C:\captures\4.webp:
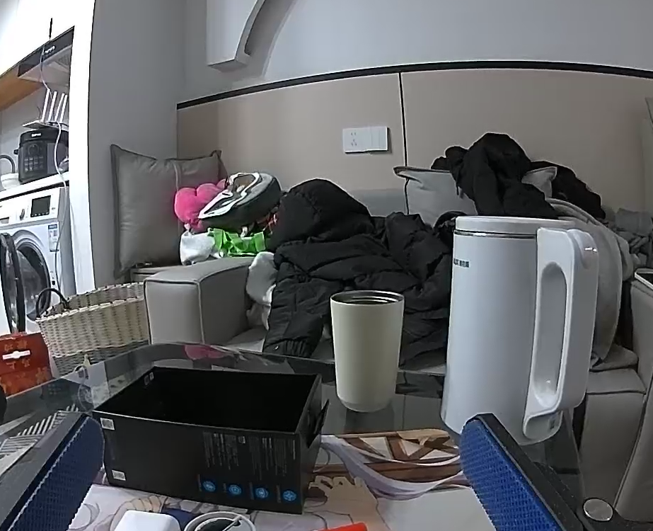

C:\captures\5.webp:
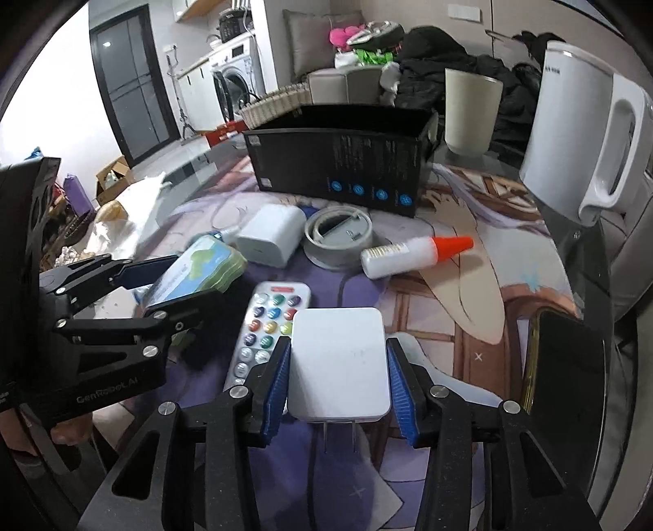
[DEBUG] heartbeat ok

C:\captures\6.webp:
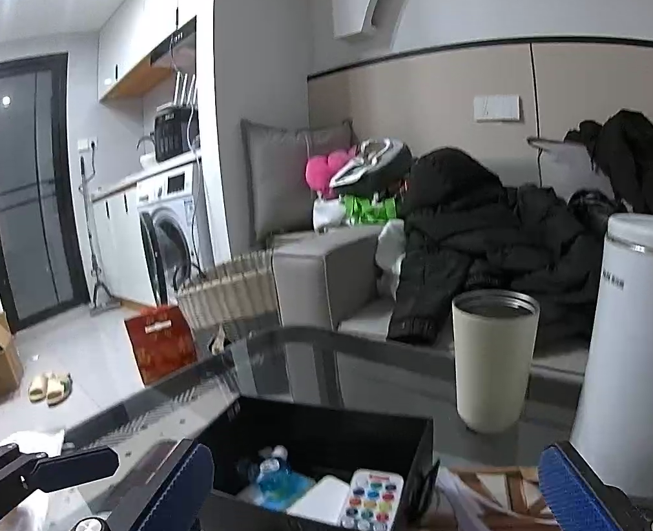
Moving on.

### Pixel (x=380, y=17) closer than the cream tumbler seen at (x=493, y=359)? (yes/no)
no

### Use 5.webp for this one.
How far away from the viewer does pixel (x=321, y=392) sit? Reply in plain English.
The distance from the camera to pixel (x=321, y=392) is 3.9 in.

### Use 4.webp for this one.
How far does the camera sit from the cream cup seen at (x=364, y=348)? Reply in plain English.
The photo places the cream cup seen at (x=364, y=348) at a depth of 18.2 in.

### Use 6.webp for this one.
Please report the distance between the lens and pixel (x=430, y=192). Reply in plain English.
The distance from the camera to pixel (x=430, y=192) comes out to 43.3 in.

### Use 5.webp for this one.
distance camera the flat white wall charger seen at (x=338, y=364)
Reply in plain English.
The flat white wall charger seen at (x=338, y=364) lies at roughly 4.1 in from the camera.

